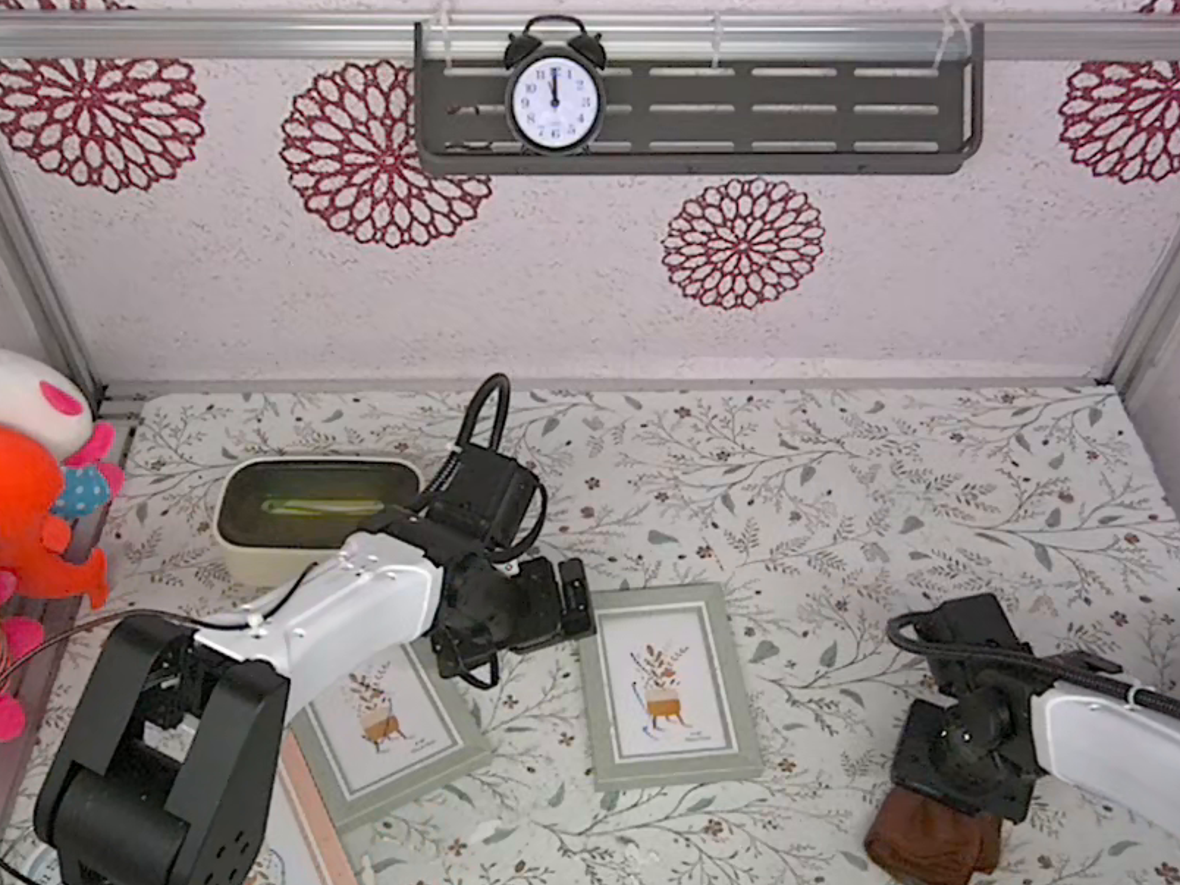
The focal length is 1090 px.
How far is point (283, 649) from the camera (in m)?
0.553
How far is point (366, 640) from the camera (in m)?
0.636
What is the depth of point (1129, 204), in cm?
111.3
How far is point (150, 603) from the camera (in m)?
1.062
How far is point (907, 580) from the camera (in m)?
1.079
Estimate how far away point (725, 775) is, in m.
0.941
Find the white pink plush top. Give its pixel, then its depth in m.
(28, 392), 0.961 m
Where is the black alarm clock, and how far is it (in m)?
(555, 66), 0.906 m
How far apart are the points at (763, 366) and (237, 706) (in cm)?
89.8
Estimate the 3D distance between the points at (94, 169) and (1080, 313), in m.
1.050
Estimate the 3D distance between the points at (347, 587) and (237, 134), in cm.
59.8
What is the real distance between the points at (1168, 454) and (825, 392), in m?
0.380
